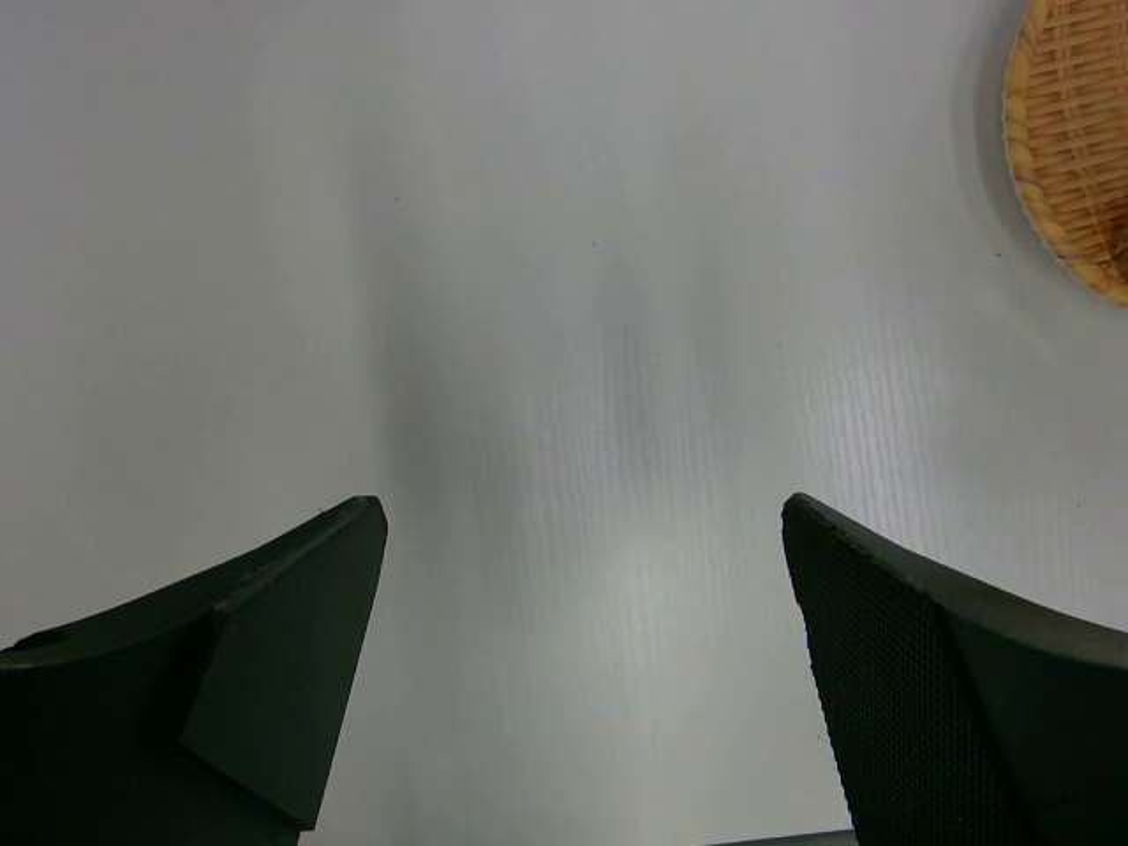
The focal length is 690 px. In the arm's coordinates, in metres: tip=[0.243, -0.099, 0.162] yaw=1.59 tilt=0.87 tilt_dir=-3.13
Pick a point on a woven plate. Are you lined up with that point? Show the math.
Woven plate: at (1067, 78)
Where the gripper would land if it went straight down: (580, 466)
Gap right in the image ~ 0.196 m
Gap up in the image ~ 0.155 m
Image right, in the arm's axes = (cos(yaw), sin(yaw)) = (cos(1.59), sin(1.59)) = (-0.019, 1.000)
Image up, in the arm's axes = (-sin(yaw), cos(yaw)) = (-1.000, -0.019)
Move = gap right * image right + gap up * image up = 0.196 * (-0.019, 1.000) + 0.155 * (-1.000, -0.019) = (-0.159, 0.193) m
Target = tip + move = (0.243, -0.099) + (-0.159, 0.193) = (0.084, 0.094) m
Length of the move = sqrt((-0.159)**2 + 0.193**2) = 0.250 m
Lined up (within 0.02 m)? 0.250 >= 0.02, so no
